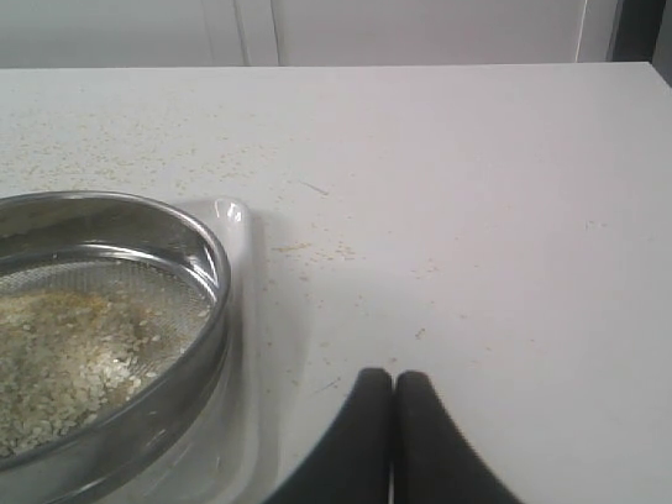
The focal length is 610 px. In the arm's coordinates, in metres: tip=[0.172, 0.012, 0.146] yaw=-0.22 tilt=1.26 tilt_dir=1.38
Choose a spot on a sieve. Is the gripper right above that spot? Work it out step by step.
Sieve: at (187, 393)
Where the gripper would land: below the picture
Error right in the picture ≈ -0.105 m
Error up in the picture ≈ 0.114 m
Picture right, in the arm's axes = (cos(yaw), sin(yaw)) = (cos(-0.22), sin(-0.22)) = (0.976, -0.218)
Picture up, in the arm's axes = (-sin(yaw), cos(yaw)) = (0.218, 0.976)
Move = error right · picture right + error up · picture up = -0.105 · (0.976, -0.218) + 0.114 · (0.218, 0.976) = (-0.078, 0.134) m
Target = tip + move = (0.172, 0.012) + (-0.078, 0.134) = (0.094, 0.146) m
Distance to move = √((-0.078)² + 0.134²) = 0.155 m
Lined up (within 0.02 m)? 0.155 ≥ 0.02, so no
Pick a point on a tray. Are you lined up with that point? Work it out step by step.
Tray: at (241, 430)
Where the gripper would land: below the picture
Error right in the picture ≈ -0.086 m
Error up in the picture ≈ 0.113 m
Picture right, in the arm's axes = (cos(yaw), sin(yaw)) = (cos(-0.22), sin(-0.22)) = (0.976, -0.218)
Picture up, in the arm's axes = (-sin(yaw), cos(yaw)) = (0.218, 0.976)
Move = error right · picture right + error up · picture up = -0.086 · (0.976, -0.218) + 0.113 · (0.218, 0.976) = (-0.059, 0.129) m
Target = tip + move = (0.172, 0.012) + (-0.059, 0.129) = (0.113, 0.141) m
Distance to move = √((-0.059)² + 0.129²) = 0.142 m
Lined up (within 0.02 m)? 0.142 ≥ 0.02, so no
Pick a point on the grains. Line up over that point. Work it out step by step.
Grains: at (74, 342)
Where the gripper would land: below the picture
Error right in the picture ≈ -0.182 m
Error up in the picture ≈ 0.159 m
Picture right, in the arm's axes = (cos(yaw), sin(yaw)) = (cos(-0.22), sin(-0.22)) = (0.976, -0.218)
Picture up, in the arm's axes = (-sin(yaw), cos(yaw)) = (0.218, 0.976)
Move = error right · picture right + error up · picture up = -0.182 · (0.976, -0.218) + 0.159 · (0.218, 0.976) = (-0.143, 0.195) m
Target = tip + move = (0.172, 0.012) + (-0.143, 0.195) = (0.029, 0.207) m
Distance to move = √((-0.143)² + 0.195²) = 0.242 m
Lined up already (within 0.02 m)? 0.242 ≥ 0.02, so no
